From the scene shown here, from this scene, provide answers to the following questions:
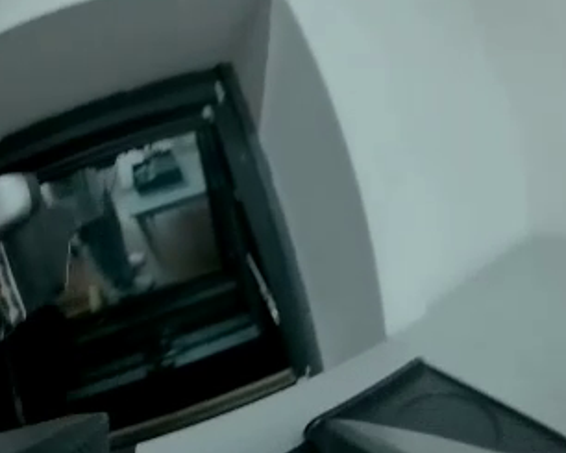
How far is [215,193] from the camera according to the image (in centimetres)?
86.5

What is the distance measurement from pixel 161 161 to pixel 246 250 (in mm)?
832

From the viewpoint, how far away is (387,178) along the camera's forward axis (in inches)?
16.98

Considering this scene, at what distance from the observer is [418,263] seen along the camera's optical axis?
45.5 centimetres

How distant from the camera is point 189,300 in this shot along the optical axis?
3.908 ft

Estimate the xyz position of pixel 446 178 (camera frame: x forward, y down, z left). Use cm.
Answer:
(49.0, -9.1, -28.8)

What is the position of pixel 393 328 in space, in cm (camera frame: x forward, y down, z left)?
(43.0, 15.5, -18.2)

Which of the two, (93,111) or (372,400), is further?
(93,111)

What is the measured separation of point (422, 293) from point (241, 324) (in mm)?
784

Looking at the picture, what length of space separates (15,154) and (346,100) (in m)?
0.645

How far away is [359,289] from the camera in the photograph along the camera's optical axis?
47.1 centimetres

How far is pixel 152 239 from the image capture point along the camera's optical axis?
4.297 ft

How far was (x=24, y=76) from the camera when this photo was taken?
0.330 m

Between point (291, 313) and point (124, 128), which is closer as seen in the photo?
point (124, 128)

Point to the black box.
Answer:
(500, 439)

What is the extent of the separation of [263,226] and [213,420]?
427 mm

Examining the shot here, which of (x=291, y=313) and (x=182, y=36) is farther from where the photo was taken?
(x=291, y=313)

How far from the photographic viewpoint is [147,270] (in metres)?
1.288
